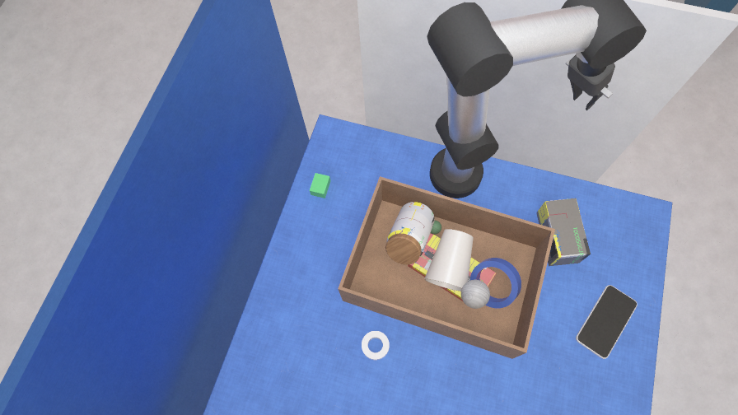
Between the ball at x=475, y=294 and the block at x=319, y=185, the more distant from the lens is the block.
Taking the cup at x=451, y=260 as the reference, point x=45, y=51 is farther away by 52.6 inches.
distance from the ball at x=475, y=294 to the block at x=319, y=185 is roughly 17.5 inches
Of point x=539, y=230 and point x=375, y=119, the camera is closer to point x=539, y=230.
